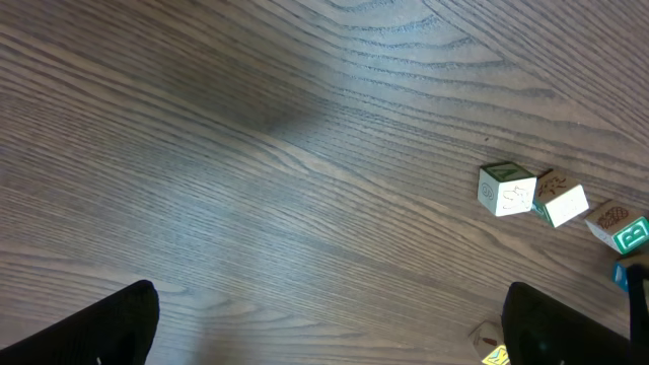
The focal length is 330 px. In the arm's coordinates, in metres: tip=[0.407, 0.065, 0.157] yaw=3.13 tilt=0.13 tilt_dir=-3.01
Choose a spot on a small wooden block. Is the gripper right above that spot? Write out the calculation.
Small wooden block: at (485, 338)
Where the gripper would land: (297, 135)
Offset right in the picture ≈ 0.199 m
Offset up in the picture ≈ -0.233 m
Picture right, in the arm's axes = (cos(yaw), sin(yaw)) = (cos(3.13), sin(3.13)) = (-1.000, 0.012)
Picture up, in the arm's axes = (-sin(yaw), cos(yaw)) = (-0.012, -1.000)
Move = offset right × picture right + offset up × picture up = 0.199 × (-1.000, 0.012) + (-0.233) × (-0.012, -1.000) = (-0.196, 0.235) m
New position = tip + move = (0.407, 0.065) + (-0.196, 0.235) = (0.211, 0.300) m
Length of the move = √((-0.196)² + 0.235²) = 0.306 m
Lined up (within 0.02 m)? 0.306 ≥ 0.02, so no
